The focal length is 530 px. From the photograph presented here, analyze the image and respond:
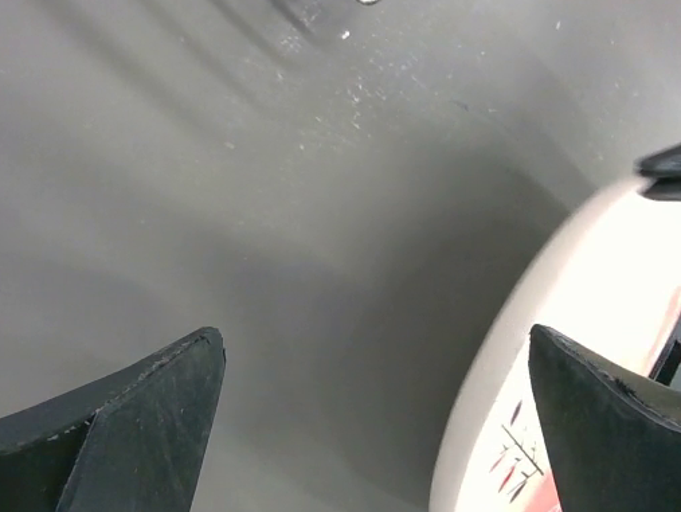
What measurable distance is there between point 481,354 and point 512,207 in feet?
0.383

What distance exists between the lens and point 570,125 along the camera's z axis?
0.273 metres

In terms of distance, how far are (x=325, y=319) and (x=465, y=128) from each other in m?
0.111

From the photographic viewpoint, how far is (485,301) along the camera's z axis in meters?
0.260

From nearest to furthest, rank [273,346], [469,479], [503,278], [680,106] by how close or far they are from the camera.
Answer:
[469,479], [273,346], [503,278], [680,106]

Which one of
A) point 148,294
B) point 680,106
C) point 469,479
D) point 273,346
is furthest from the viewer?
point 680,106

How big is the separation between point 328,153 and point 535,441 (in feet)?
0.503

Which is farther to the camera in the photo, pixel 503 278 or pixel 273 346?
pixel 503 278

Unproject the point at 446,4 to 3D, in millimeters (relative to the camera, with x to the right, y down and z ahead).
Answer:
(48, -114, 239)

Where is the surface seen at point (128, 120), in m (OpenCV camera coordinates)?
(-0.075, -0.048, 0.192)

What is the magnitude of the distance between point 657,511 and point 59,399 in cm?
10.3

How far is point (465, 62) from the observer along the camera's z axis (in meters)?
0.245

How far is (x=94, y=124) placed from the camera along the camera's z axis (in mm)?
188

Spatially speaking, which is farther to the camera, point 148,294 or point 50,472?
point 148,294

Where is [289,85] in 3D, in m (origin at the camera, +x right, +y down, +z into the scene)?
(-0.020, -0.068, 0.214)

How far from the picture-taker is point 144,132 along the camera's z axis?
0.194 metres

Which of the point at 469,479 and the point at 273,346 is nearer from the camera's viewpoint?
the point at 469,479

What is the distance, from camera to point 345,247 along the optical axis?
0.228m

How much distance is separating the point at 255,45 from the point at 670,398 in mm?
184

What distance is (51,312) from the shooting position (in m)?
0.187

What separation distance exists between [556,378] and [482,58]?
177 mm

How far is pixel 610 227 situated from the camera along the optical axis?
0.590ft

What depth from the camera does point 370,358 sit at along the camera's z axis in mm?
237
